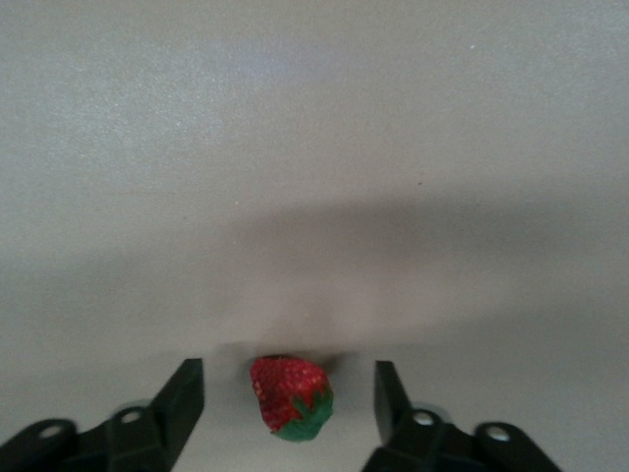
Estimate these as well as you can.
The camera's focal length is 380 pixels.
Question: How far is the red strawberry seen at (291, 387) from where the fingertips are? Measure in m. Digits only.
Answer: 0.006

